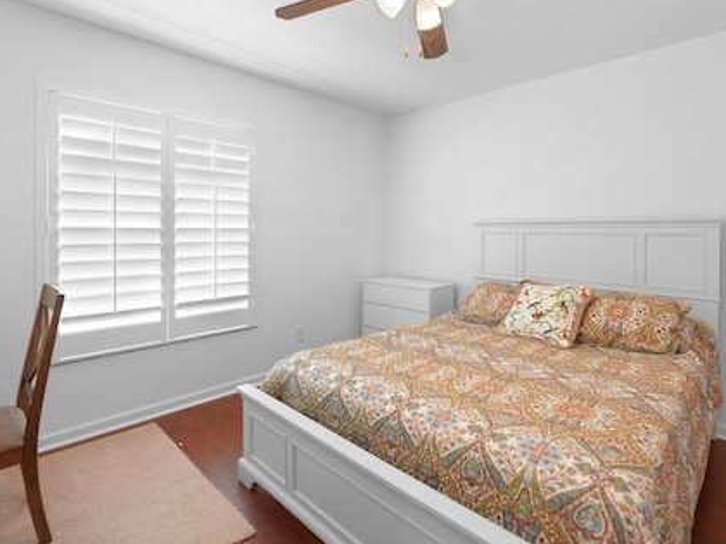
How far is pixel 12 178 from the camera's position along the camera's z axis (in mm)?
2255

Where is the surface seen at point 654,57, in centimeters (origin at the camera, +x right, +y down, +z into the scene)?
(191, -141, 265)

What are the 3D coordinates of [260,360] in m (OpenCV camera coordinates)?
(-0.81, 0.68, 3.47)

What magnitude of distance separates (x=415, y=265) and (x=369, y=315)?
667 mm

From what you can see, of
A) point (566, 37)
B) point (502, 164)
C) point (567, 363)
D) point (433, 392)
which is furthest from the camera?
point (502, 164)

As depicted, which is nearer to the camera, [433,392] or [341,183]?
[433,392]

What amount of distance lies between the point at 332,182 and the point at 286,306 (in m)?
1.18

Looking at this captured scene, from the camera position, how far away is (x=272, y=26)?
7.88 ft

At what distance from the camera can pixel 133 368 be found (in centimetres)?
280

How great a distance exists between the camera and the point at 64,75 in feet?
7.74

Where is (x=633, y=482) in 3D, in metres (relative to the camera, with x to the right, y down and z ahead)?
(0.73, 0.56, 1.19)

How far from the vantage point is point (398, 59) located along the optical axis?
282 cm

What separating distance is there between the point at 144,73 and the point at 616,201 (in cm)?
325

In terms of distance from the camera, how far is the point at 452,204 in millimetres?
3843

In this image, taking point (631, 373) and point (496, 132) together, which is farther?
point (496, 132)

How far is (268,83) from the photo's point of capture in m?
3.26

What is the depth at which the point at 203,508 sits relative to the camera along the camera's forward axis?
203cm

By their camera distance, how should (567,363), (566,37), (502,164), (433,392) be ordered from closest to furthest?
(433,392)
(567,363)
(566,37)
(502,164)

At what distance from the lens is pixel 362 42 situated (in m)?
2.58

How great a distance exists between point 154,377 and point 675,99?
12.5 ft

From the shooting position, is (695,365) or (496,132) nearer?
(695,365)

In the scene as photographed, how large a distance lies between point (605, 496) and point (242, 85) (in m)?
3.19

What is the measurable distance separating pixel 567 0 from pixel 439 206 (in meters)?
2.05
